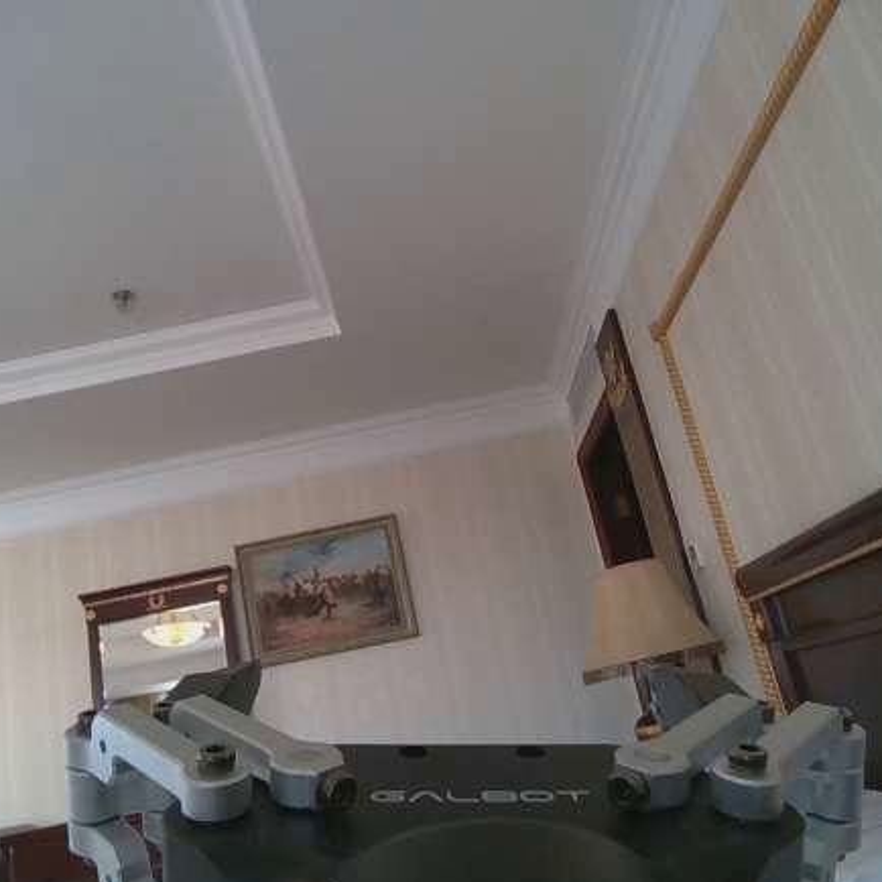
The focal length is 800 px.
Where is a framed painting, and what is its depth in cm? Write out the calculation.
Location: (326, 590)
Endpoints: (247, 607), (404, 575)
Span in the image = √((404 − 247)² + (607 − 575)²) = 160 px
Real span ≈ 76.4 cm
Distance = focal length × real span / span in the image = 800 × 76.4 / 160 = 382.0 cm
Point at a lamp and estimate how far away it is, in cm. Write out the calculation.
Location: (647, 620)
Endpoints: (600, 680), (679, 590)
Span in the image = √((679 − 600)² + (680 − 590)²) = 120 px
Real span ≈ 36.1 cm
Distance = focal length × real span / span in the image = 800 × 36.1 / 120 = 240.7 cm
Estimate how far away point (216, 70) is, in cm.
198.6
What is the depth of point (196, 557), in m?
3.89
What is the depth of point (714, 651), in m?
2.33
